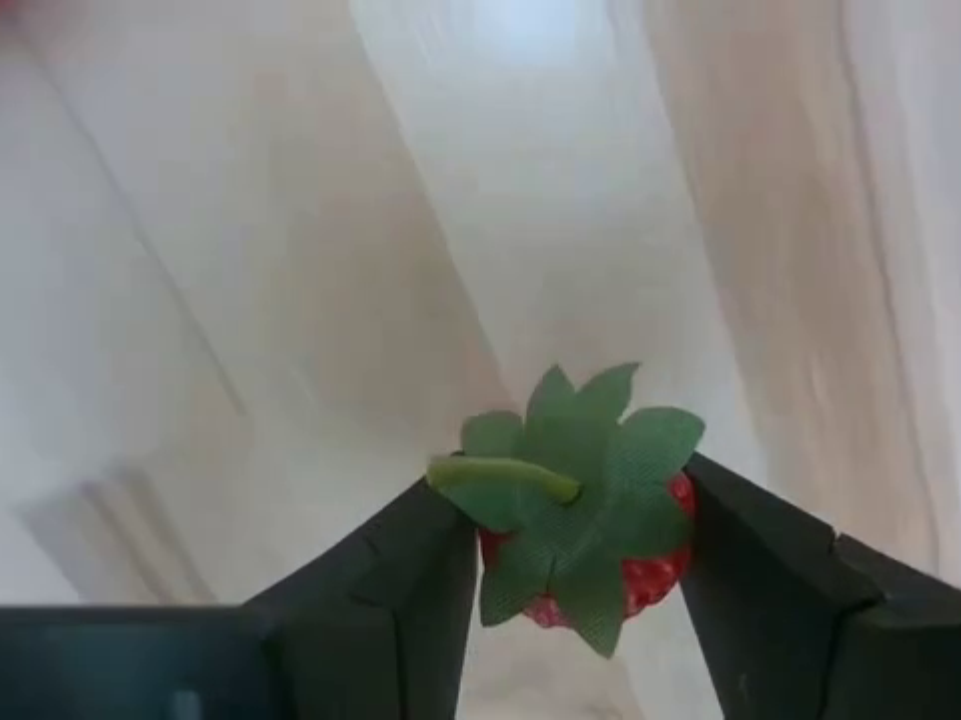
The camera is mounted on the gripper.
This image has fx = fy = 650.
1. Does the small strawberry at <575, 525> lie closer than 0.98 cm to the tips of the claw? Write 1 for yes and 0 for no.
0
